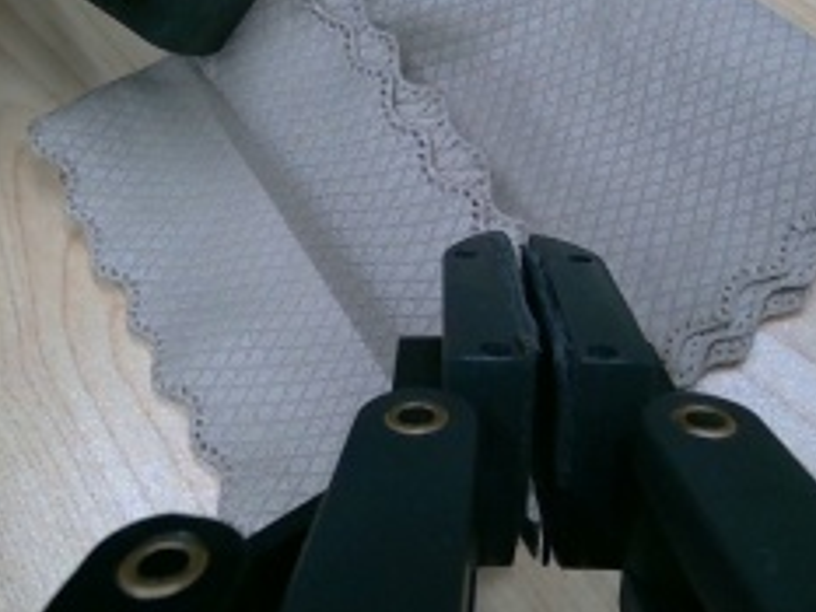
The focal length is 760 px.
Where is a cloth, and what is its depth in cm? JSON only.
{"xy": [495, 71], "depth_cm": 14.8}
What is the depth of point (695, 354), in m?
0.114
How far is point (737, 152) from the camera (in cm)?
13.5
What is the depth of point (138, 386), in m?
0.134
